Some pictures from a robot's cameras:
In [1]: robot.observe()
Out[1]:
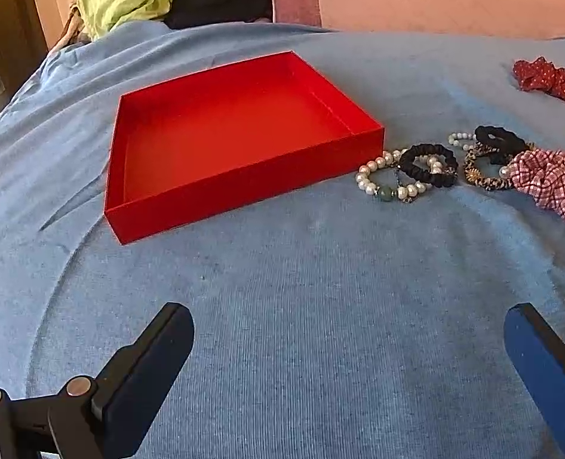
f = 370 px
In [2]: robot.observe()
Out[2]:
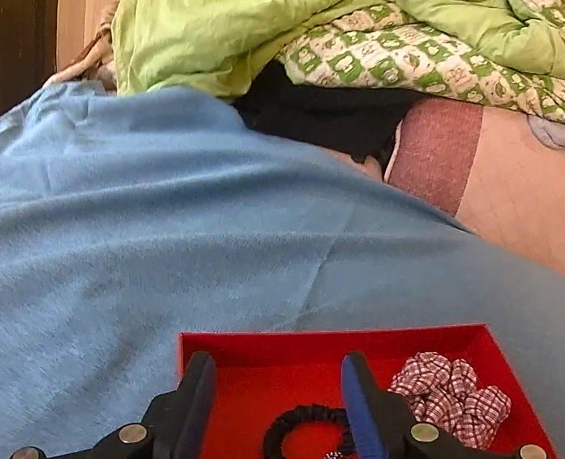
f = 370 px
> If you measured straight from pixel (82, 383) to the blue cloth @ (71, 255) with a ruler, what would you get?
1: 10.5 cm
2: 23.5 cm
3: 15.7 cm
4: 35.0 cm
1
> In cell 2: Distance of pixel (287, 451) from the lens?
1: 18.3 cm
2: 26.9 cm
1
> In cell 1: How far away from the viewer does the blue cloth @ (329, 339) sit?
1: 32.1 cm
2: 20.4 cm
2
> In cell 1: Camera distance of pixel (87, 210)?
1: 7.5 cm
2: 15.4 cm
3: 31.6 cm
3
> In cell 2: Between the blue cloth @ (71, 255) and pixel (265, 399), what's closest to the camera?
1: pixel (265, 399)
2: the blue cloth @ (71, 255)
1
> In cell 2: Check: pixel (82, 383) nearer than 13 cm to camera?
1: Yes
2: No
2
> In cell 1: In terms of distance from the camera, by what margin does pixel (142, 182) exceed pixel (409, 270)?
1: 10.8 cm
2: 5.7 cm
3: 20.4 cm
1
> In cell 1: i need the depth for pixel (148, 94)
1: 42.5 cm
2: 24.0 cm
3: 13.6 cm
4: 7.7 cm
1
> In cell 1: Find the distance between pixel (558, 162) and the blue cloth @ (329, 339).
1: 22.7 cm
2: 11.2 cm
1
